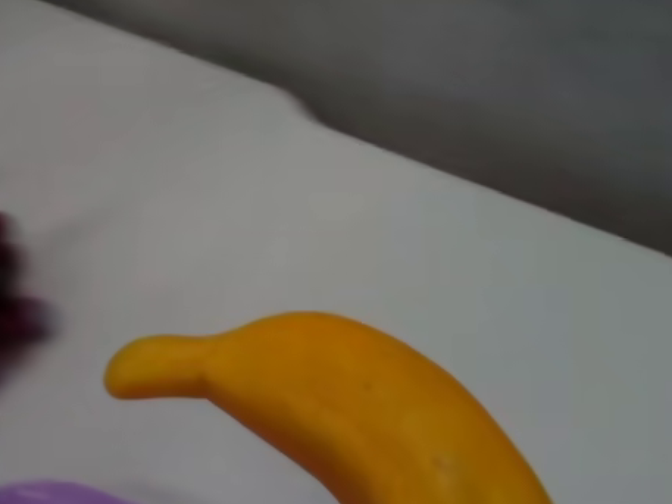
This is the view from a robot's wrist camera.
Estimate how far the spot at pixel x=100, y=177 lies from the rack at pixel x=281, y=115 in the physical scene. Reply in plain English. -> I'd need a view that shows the rack, and this one doesn't.
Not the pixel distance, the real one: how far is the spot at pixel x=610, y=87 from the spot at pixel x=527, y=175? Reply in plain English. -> Roughly 0.088 m in a straight line.
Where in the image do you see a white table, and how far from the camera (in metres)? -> x=406, y=265, 0.492 m
